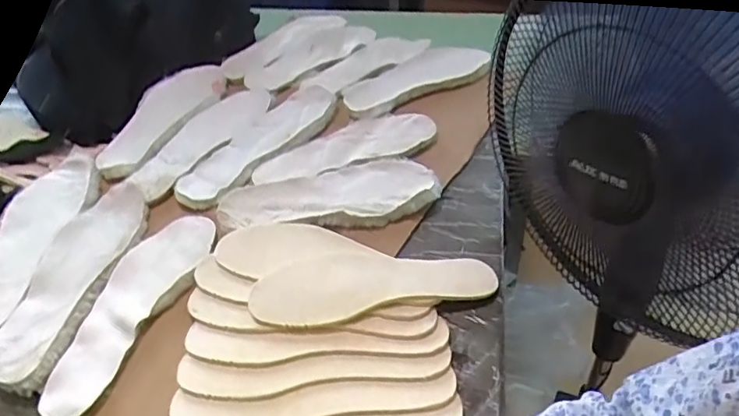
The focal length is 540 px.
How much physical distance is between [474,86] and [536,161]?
1.237 feet

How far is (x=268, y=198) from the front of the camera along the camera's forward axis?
0.720 meters

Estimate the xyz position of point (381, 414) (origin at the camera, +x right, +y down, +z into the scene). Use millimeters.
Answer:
(11, 196, 514)

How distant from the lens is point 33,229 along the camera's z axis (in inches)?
27.39

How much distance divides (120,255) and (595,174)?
552 mm

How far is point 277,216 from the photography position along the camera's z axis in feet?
2.285

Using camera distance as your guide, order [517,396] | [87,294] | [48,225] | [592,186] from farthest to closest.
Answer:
[517,396] > [48,225] > [87,294] > [592,186]

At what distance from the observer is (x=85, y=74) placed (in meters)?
0.835

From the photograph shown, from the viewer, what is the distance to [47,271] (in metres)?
0.651

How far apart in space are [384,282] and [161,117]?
453 mm

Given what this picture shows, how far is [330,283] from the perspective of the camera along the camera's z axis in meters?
0.602

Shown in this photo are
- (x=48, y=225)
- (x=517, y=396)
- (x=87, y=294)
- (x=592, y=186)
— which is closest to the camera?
(x=592, y=186)

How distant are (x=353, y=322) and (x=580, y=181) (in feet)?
0.886

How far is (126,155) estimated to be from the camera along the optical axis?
78.5cm

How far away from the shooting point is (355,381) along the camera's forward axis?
533 millimetres

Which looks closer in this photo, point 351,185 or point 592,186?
point 592,186

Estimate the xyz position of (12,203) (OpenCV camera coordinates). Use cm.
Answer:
(-47.8, -0.6, 72.5)

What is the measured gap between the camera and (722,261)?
0.537 meters

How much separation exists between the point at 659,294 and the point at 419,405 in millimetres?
304

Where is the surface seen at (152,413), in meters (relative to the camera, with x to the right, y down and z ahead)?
(-0.217, 0.206, 0.542)

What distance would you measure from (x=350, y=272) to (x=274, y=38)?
571 millimetres

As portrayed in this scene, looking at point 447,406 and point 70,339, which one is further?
point 70,339
